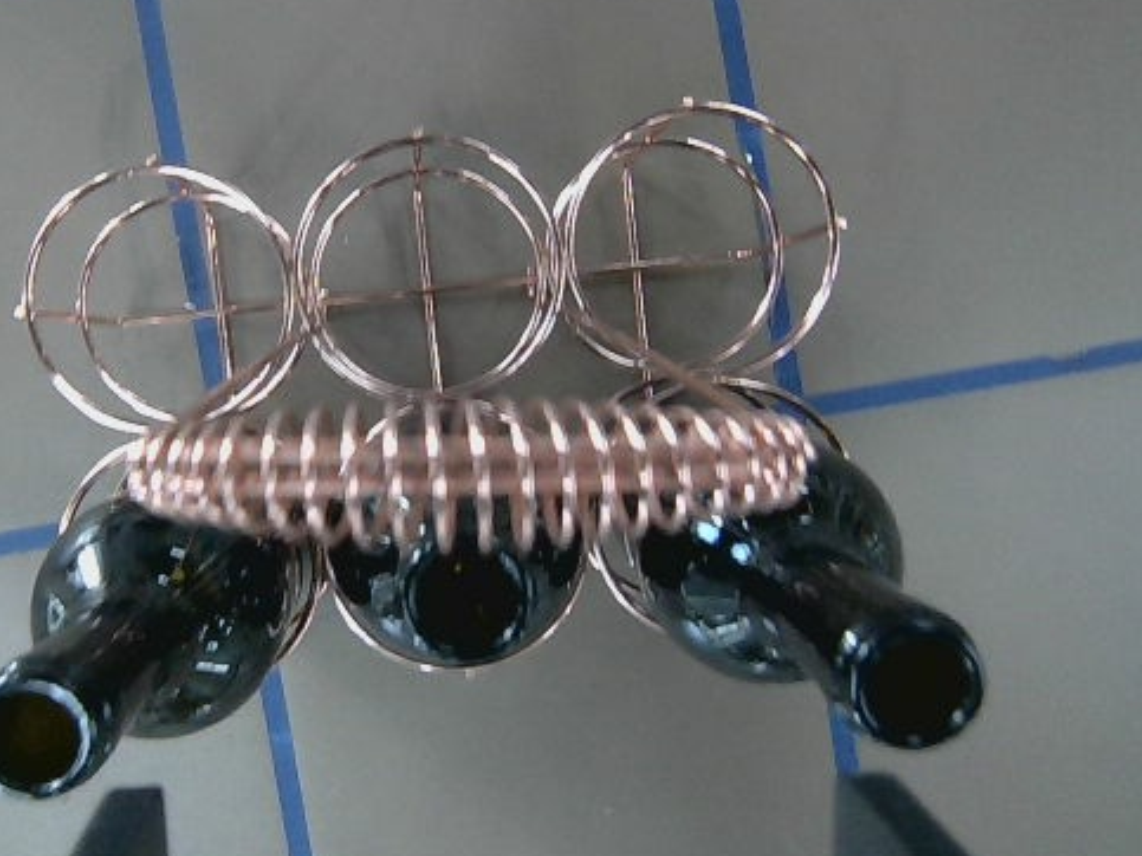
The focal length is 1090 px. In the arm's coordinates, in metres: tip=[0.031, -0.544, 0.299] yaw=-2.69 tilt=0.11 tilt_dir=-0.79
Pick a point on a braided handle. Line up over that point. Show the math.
Braided handle: at (464, 469)
Spot straight below the gripper: (469, 544)
Gap right in the picture ≈ -0.004 m
Gap up in the picture ≈ 0.050 m
Picture right, in the arm's axes = (cos(yaw), sin(yaw)) = (cos(-2.69), sin(-2.69)) = (-0.900, -0.436)
Picture up, in the arm's axes = (-sin(yaw), cos(yaw)) = (0.436, -0.900)
Move = gap right × picture right + gap up × picture up = -0.004 × (-0.900, -0.436) + 0.050 × (0.436, -0.900) = (0.025, -0.043) m
Target = tip + move = (0.031, -0.544) + (0.025, -0.043) = (0.056, -0.587) m
Distance to move = √(0.025² + (-0.043)²) = 0.050 m
Already lined up (within 0.02 m)? 0.050 ≥ 0.02, so no
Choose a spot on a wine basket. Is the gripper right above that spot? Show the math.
Wine basket: at (419, 294)
Spot straight below the gripper: (469, 544)
Gap right in the picture ≈ -0.019 m
Gap up in the picture ≈ 0.106 m
Picture right, in the arm's axes = (cos(yaw), sin(yaw)) = (cos(-2.69), sin(-2.69)) = (-0.900, -0.436)
Picture up, in the arm's axes = (-sin(yaw), cos(yaw)) = (0.436, -0.900)
Move = gap right × picture right + gap up × picture up = -0.019 × (-0.900, -0.436) + 0.106 × (0.436, -0.900) = (0.063, -0.087) m
Target = tip + move = (0.031, -0.544) + (0.063, -0.087) = (0.094, -0.631) m
Distance to move = √(0.063² + (-0.087)²) = 0.107 m
Lined up (within 0.02 m)? 0.107 ≥ 0.02, so no
